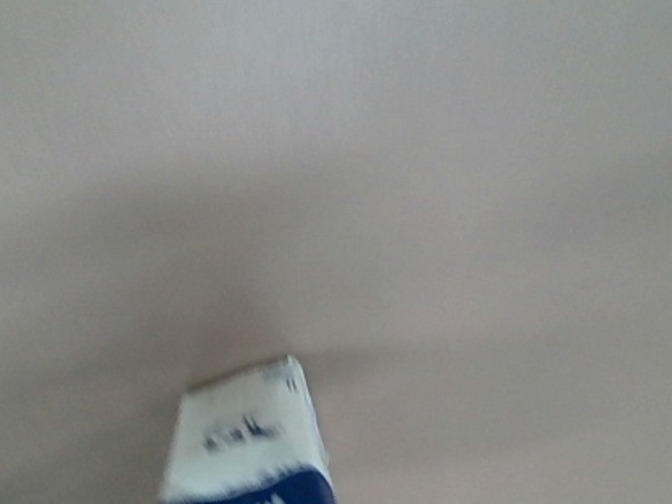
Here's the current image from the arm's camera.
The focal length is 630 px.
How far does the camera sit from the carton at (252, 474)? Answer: 25.0 centimetres
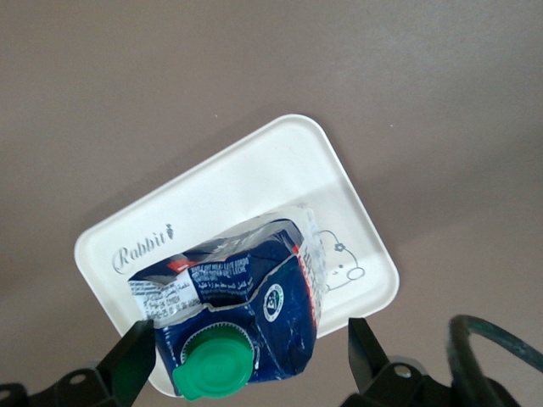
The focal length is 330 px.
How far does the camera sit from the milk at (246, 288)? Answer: 14.5 centimetres
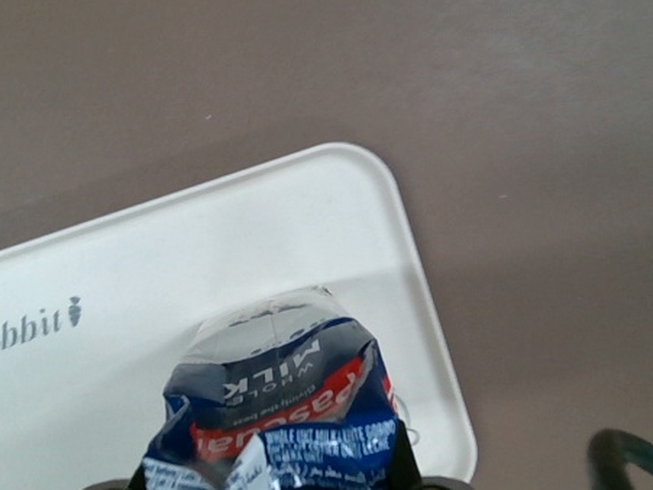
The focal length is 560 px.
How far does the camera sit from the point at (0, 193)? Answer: 30.3 centimetres
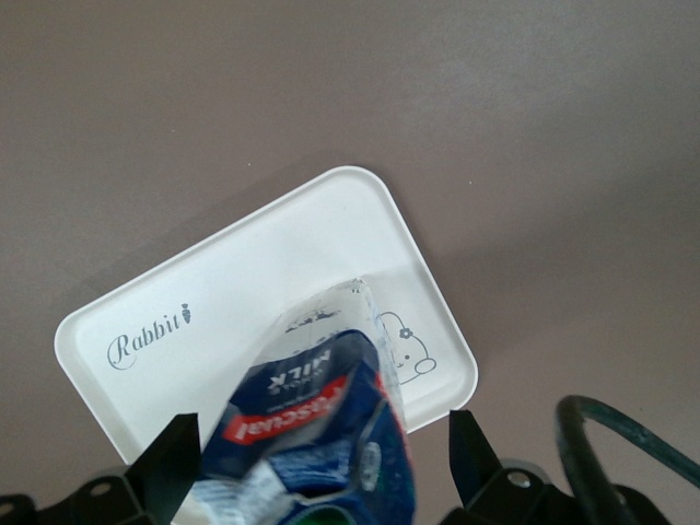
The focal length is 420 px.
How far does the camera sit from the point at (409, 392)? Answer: 34.9 centimetres
